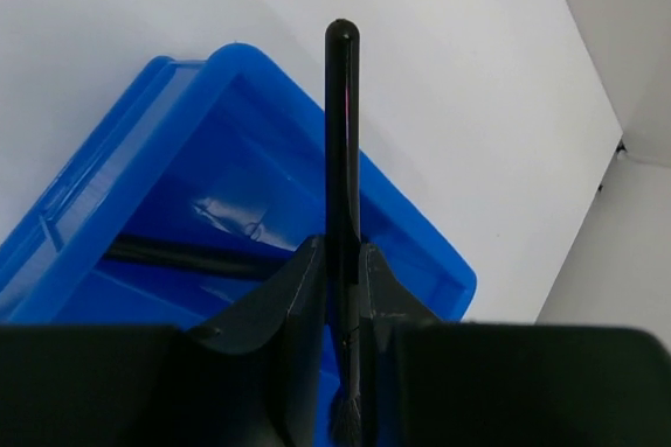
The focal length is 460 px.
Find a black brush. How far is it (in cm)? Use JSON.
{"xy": [341, 36], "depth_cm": 11.3}
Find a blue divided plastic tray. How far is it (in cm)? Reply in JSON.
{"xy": [207, 154], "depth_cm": 22.7}
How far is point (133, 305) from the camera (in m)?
0.171
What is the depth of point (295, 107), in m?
0.164
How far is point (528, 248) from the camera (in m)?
0.471
